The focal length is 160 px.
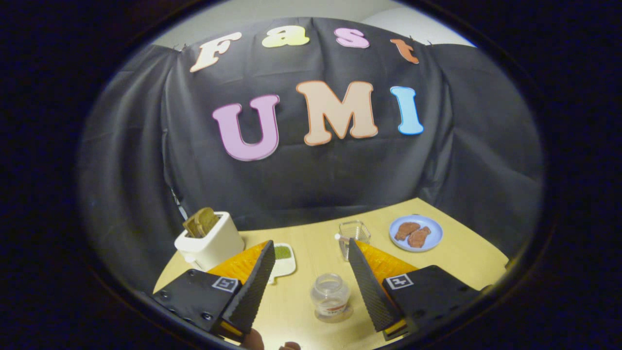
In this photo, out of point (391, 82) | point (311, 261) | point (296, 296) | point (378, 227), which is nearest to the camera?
point (296, 296)

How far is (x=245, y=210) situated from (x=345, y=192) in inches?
19.18

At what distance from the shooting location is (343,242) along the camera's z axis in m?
0.40

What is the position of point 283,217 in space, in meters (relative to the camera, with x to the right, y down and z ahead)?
(-0.155, 0.203, 0.744)

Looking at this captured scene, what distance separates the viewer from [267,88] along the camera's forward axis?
1.812 ft

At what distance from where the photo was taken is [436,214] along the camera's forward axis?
515mm

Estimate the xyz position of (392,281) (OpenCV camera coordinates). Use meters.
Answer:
(0.043, 0.064, 0.064)

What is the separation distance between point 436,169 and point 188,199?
1448 millimetres

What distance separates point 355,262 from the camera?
0.12 metres

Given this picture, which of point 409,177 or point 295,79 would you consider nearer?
point 295,79

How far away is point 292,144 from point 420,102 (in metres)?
0.78

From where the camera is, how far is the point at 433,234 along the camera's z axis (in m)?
0.41

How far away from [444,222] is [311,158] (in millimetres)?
644

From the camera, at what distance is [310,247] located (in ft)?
1.55

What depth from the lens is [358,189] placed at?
739 millimetres

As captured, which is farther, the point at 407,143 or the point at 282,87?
the point at 407,143

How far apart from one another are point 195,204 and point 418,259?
3.237 feet

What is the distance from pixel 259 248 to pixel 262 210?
63.4 cm

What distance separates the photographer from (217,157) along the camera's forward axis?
0.61 meters

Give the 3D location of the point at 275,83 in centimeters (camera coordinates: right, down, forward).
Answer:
(-17.1, -48.2, 54.9)

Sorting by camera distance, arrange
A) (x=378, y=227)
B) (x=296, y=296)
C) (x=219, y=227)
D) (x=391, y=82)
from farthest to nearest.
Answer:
1. (x=391, y=82)
2. (x=378, y=227)
3. (x=219, y=227)
4. (x=296, y=296)

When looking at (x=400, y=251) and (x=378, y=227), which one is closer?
(x=400, y=251)

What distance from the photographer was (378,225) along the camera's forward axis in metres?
0.53
